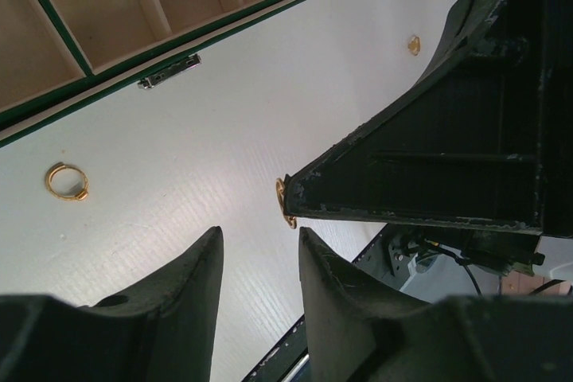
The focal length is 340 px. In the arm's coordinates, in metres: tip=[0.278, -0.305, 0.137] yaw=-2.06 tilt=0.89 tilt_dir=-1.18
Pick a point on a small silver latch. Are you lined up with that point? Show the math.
Small silver latch: pixel (190, 63)
Where the gripper would land if lowered straight down: (153, 184)
Error right in the image ≈ 0.007 m
Error up in the image ≈ 0.078 m
Image right, in the arm's axes = (cos(yaw), sin(yaw)) = (cos(-2.06), sin(-2.06)) = (-0.470, -0.883)
Image up, in the arm's axes = (-sin(yaw), cos(yaw)) = (0.883, -0.470)
Move = error right · image right + error up · image up = 0.007 · (-0.470, -0.883) + 0.078 · (0.883, -0.470) = (0.066, -0.043) m
New position = tip + move = (0.278, -0.305) + (0.066, -0.043) = (0.344, -0.348) m
Distance to move = √(0.066² + (-0.043)²) = 0.079 m
Lined up (within 0.02 m)? 0.079 ≥ 0.02, so no
